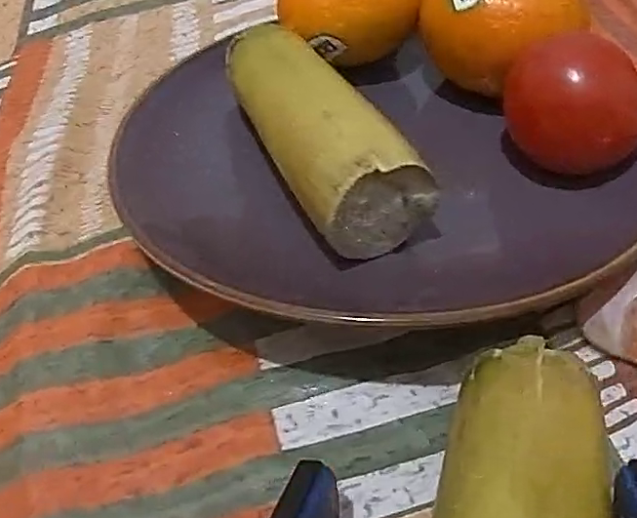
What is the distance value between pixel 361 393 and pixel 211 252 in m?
0.057

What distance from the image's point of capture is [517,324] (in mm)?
160

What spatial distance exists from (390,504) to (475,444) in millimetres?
35

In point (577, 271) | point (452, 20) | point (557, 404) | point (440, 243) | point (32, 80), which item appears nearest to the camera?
point (557, 404)

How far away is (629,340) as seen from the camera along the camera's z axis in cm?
14.3

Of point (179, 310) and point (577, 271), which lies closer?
point (577, 271)

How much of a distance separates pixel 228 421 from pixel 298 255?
50mm

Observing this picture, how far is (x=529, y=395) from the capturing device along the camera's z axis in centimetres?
11.6

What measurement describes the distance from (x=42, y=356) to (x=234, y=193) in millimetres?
80

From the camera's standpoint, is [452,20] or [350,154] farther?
[452,20]

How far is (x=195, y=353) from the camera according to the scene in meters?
0.171

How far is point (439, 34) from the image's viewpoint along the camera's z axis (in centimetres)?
21.0

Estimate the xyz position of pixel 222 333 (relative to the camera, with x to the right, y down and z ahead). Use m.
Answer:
(-0.028, 0.021, 0.174)

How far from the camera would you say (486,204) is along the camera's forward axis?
18.4 cm

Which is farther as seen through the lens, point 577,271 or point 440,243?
point 440,243

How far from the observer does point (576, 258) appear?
15.0 cm

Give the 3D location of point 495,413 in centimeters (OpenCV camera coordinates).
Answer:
(3.5, 3.1, 11.5)

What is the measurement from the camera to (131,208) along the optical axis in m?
0.173

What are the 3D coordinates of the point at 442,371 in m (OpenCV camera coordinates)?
(0.033, 0.030, 0.156)

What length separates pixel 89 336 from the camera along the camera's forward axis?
17.6cm

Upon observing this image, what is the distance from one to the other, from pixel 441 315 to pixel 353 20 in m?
0.135

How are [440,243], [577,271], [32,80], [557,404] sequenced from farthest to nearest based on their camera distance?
1. [32,80]
2. [440,243]
3. [577,271]
4. [557,404]

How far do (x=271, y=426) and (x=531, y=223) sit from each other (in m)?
0.097
